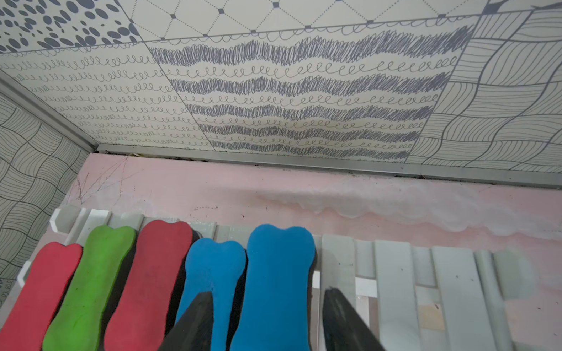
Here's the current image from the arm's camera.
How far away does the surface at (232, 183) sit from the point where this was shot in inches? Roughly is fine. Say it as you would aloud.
twenty inches

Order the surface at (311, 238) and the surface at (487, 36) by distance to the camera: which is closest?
the surface at (311, 238)

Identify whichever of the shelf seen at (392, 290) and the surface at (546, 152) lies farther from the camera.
the surface at (546, 152)

